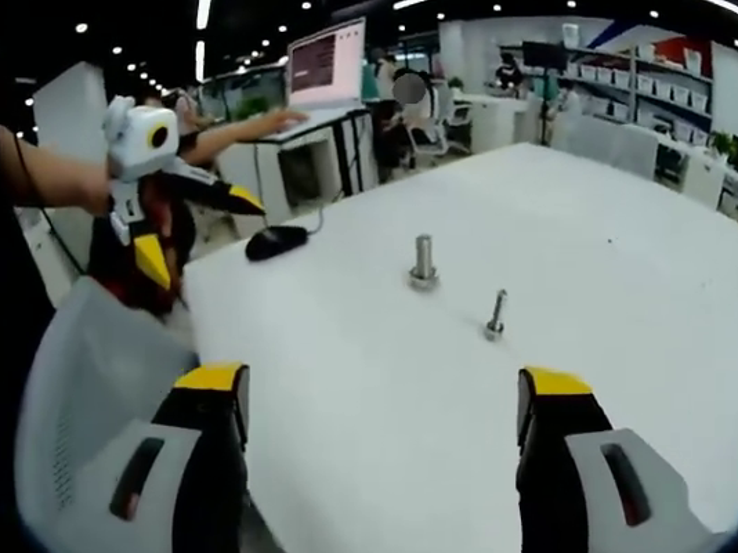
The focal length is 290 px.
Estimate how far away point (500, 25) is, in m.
3.063
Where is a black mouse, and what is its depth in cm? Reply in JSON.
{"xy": [272, 241], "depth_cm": 45.0}
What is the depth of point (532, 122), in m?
2.779
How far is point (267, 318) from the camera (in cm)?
33.3
